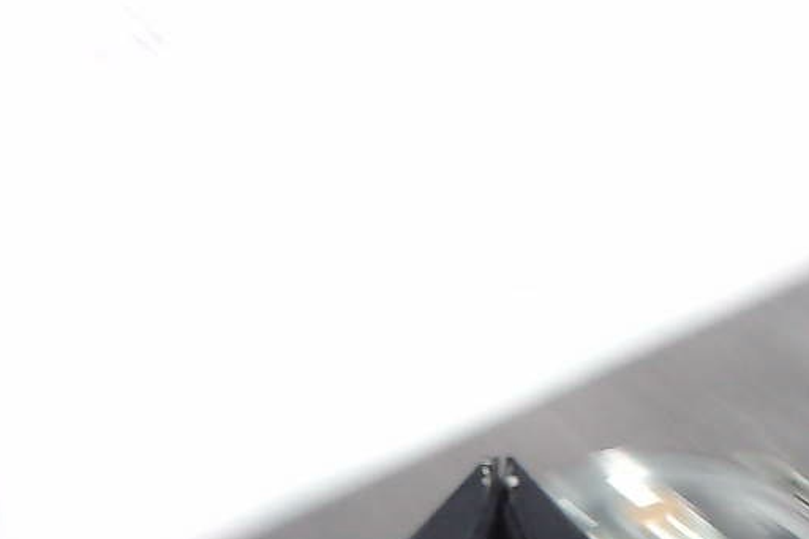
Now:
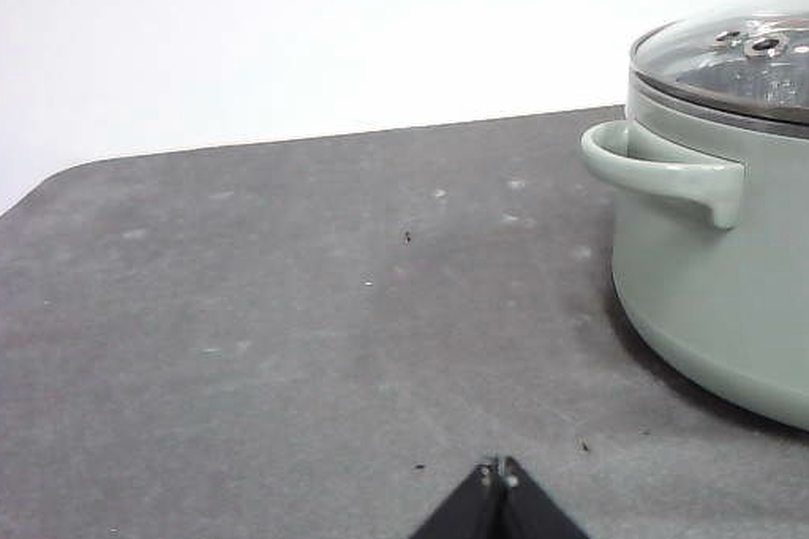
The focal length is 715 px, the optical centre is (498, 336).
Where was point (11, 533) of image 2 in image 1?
out of view
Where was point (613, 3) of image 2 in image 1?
[423, 362]
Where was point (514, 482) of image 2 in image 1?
on the gripper
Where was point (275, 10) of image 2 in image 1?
[136, 460]
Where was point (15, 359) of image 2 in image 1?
out of view
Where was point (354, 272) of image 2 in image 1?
out of view
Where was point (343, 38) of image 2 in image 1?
[203, 459]
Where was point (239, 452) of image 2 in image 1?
out of view
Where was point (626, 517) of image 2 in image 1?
out of view
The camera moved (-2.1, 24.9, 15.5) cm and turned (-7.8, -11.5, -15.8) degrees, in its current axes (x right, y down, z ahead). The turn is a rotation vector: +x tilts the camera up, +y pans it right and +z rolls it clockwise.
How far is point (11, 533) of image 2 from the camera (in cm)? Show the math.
Same point in image 1: out of view, so can't triangulate
Depth ≈ 29.2 cm
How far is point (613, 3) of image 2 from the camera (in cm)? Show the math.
Same point in image 1: (423, 362)
Lens distortion: small
Without the rotation = (423, 362) rotated by (7.8, 11.5, 15.8) degrees = (575, 264)
Disparity in y = 264 - 3 = 261 px
Pixels from centre = 264 - 336 = -72 px
Depth = (focal length × move down - pixels from centre × move ahead) / disparity = (715 × 24.9 - (-72) × 15.5) / 261 = (17803.5 - (-1116)) / 261 = 18919.5 / 261 = 72.5 cm
